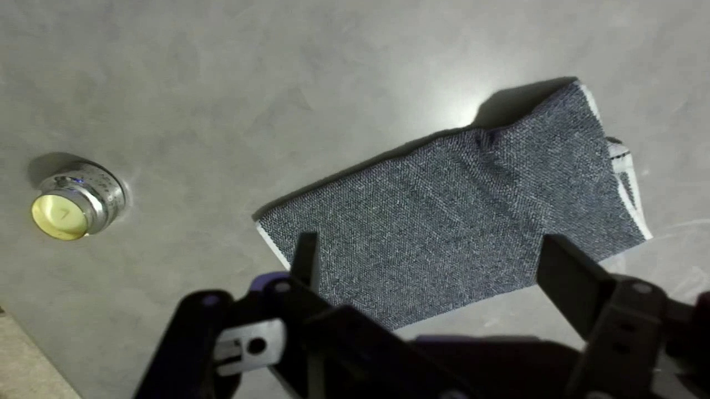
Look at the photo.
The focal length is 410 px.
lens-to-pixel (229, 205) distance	48.7 centimetres
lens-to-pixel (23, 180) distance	47.1 centimetres
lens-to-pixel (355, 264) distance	51.5 centimetres
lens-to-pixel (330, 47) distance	40.4 centimetres
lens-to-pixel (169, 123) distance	43.9 centimetres
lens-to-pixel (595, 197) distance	46.1 centimetres
